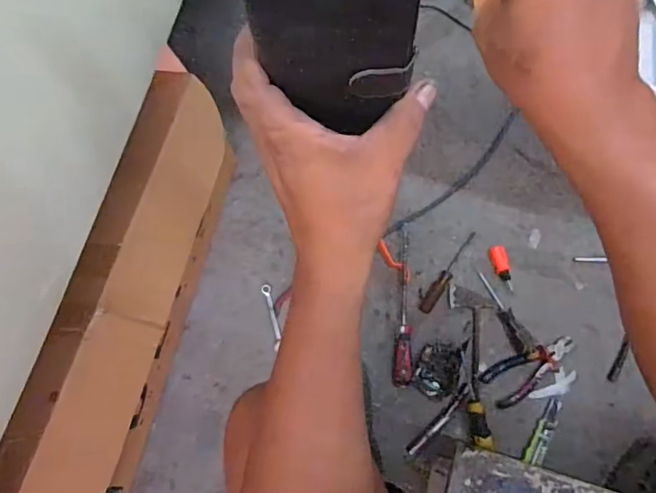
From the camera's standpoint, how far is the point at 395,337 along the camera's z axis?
0.888 meters

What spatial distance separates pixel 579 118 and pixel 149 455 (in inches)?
33.76

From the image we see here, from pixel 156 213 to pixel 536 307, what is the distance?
0.694 m

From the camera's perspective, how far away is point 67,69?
39.2 centimetres

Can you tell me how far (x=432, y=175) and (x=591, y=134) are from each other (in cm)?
74.4

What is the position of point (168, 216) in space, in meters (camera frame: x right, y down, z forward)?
(-0.230, -0.043, 0.708)

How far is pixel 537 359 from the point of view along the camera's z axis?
0.866 metres

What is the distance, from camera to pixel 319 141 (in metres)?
0.273

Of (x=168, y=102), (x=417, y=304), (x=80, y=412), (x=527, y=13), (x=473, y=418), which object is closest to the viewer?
(x=527, y=13)

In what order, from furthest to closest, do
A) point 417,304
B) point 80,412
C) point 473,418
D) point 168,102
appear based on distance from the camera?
point 417,304
point 473,418
point 168,102
point 80,412

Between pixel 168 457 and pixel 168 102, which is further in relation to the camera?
pixel 168 457

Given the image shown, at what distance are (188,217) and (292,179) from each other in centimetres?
48.7

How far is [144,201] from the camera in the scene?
2.219ft

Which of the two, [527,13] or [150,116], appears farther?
[150,116]

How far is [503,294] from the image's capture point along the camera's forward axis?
943 millimetres

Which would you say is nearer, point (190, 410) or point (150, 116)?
point (150, 116)

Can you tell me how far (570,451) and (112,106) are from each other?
883mm

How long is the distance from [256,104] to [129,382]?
53.3 centimetres

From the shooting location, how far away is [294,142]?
274 mm

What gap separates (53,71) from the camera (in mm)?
372

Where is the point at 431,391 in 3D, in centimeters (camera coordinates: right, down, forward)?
(18.2, 25.5, 86.4)

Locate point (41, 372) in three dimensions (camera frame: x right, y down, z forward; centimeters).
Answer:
(-33.0, 14.5, 56.4)

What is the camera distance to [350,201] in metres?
0.283
